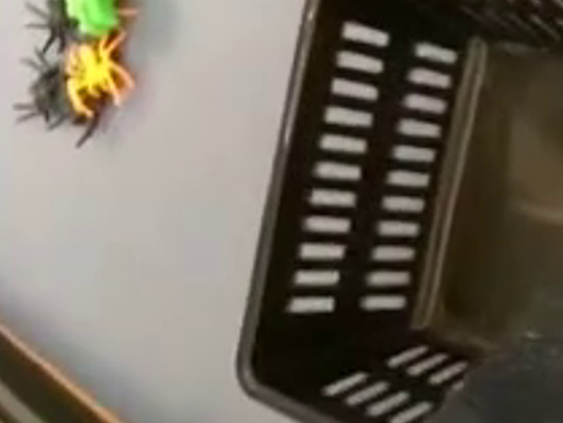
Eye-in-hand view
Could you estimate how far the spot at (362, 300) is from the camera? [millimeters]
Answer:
230 mm
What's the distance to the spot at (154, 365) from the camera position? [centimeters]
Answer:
32.6 cm
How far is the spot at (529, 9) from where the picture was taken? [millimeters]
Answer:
186 mm
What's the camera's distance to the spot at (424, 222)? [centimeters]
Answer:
23.5 cm
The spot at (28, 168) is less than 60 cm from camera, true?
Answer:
yes
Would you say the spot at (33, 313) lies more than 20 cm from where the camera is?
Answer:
yes
